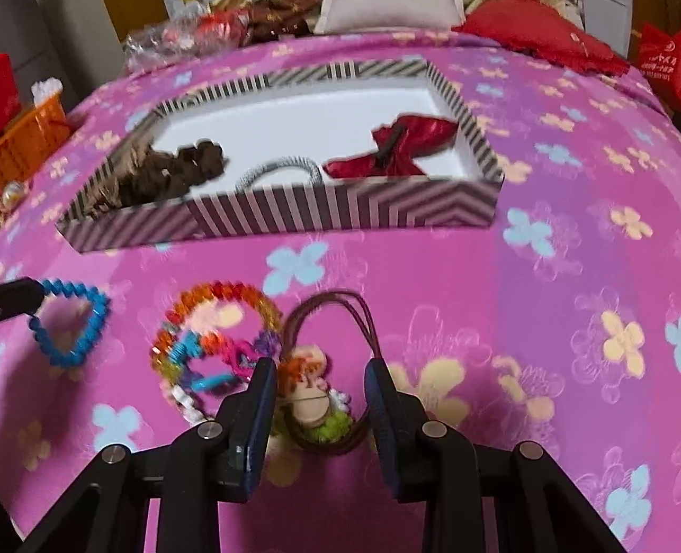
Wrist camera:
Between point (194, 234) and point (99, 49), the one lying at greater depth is point (99, 49).
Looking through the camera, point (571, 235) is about 176 mm away.
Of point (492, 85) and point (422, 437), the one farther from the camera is point (492, 85).
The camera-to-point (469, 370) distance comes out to 136 mm.
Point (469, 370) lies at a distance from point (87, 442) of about 206 mm.
